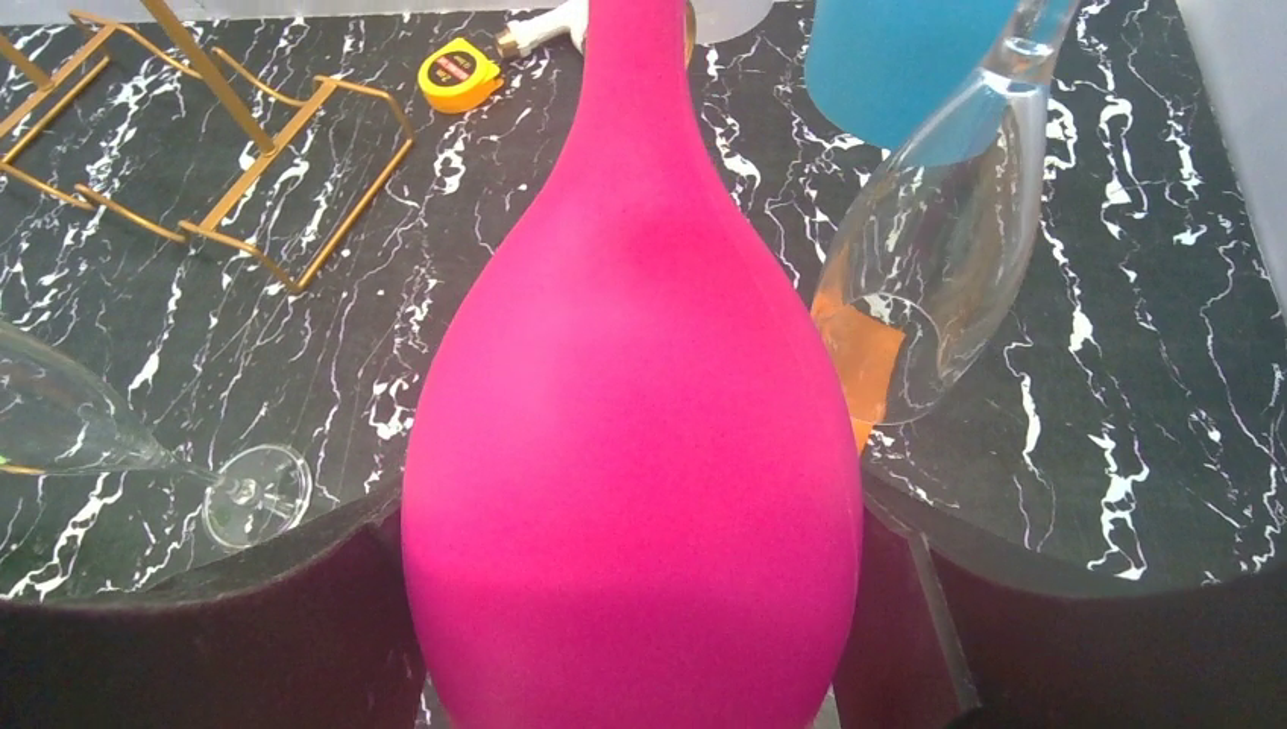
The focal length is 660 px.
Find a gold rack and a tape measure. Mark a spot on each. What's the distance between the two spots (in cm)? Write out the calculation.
Gold rack: at (96, 198), depth ≈ 51.2 cm
Tape measure: at (462, 79), depth ≈ 51.5 cm
Offset in the image plane ≈ 30.3 cm
Depth offset = 51.5 − 51.2 = 0.3 cm
Straight-line distance = √(offset in the image plane² + depth offset²) = √(30.3² + 0.3²) = 30.3 cm
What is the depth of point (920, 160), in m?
0.154
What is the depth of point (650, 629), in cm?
7.5
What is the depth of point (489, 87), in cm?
51.9
